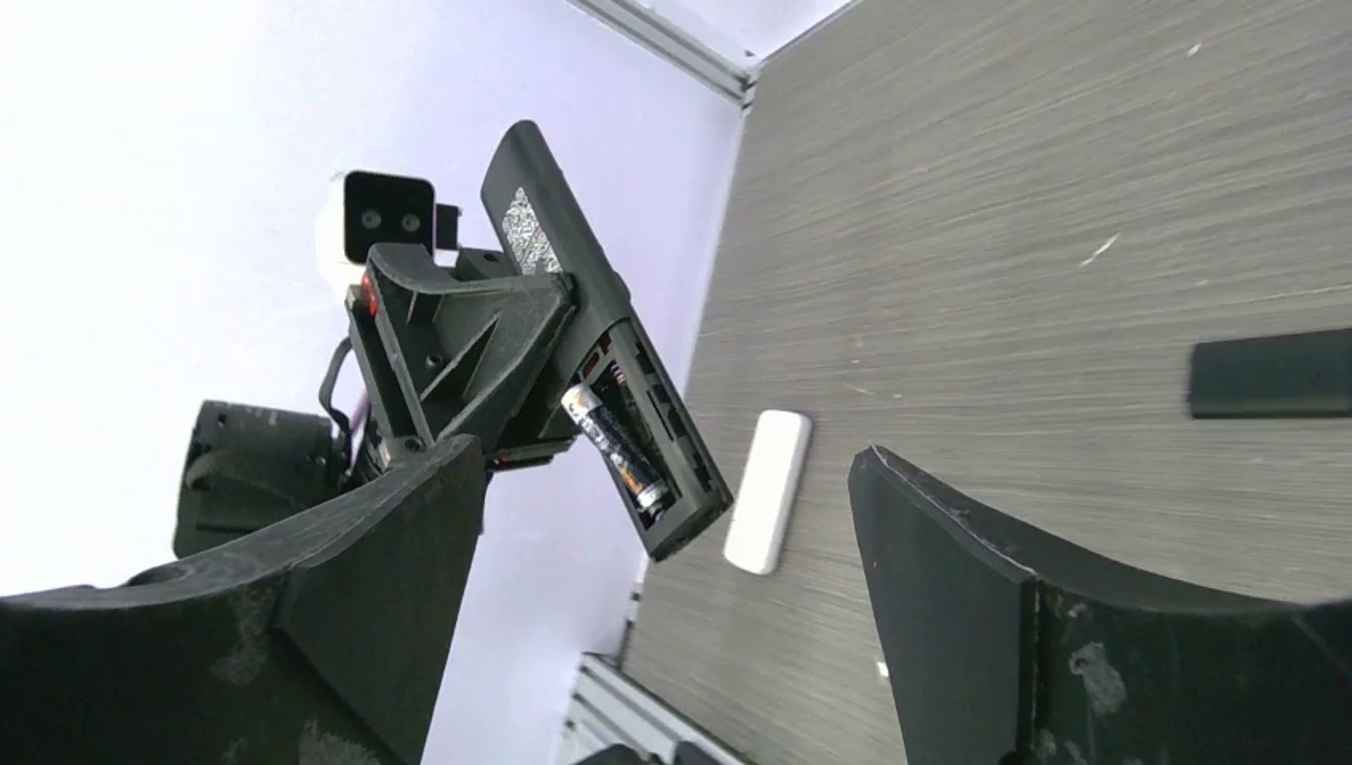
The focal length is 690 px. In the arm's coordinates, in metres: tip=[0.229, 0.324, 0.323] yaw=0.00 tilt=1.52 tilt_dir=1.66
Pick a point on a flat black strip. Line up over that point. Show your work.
Flat black strip: pixel (1271, 372)
Spot straight below the gripper: (1276, 648)
Gap right in the image ≈ 0.048 m
Gap up in the image ≈ 0.111 m
Image right, in the arm's axes = (cos(yaw), sin(yaw)) = (cos(0.00), sin(0.00)) = (1.000, 0.000)
Image up, in the arm's axes = (-sin(yaw), cos(yaw)) = (0.000, 1.000)
Move = gap right × image right + gap up × image up = 0.048 × (1.000, 0.000) + 0.111 × (0.000, 1.000) = (0.048, 0.111) m
Target = tip + move = (0.229, 0.324) + (0.048, 0.111) = (0.277, 0.435) m
Distance to move = √(0.048² + 0.111²) = 0.121 m
Lined up to begin with (within 0.02 m)? 0.121 ≥ 0.02, so no
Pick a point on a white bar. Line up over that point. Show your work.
White bar: pixel (770, 490)
Spot straight below the gripper: (1276, 648)
Gap right in the image ≈ -0.281 m
Gap up in the image ≈ 0.175 m
Image right, in the arm's axes = (cos(yaw), sin(yaw)) = (cos(0.00), sin(0.00)) = (1.000, 0.000)
Image up, in the arm's axes = (-sin(yaw), cos(yaw)) = (0.000, 1.000)
Move = gap right × image right + gap up × image up = -0.281 × (1.000, 0.000) + 0.175 × (0.000, 1.000) = (-0.281, 0.175) m
Target = tip + move = (0.229, 0.324) + (-0.281, 0.175) = (-0.052, 0.499) m
Distance to move = √((-0.281)² + 0.175²) = 0.331 m
Lined up to begin with (within 0.02 m)? 0.331 ≥ 0.02, so no
